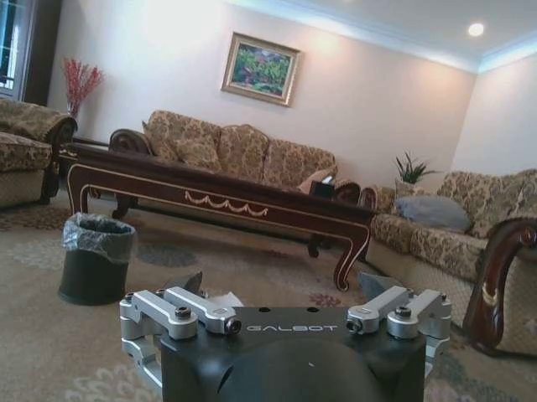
| depth to the trash bin (centimeters) | 109.0 |
| length of the trash bin (centimeters) | 34.5 |
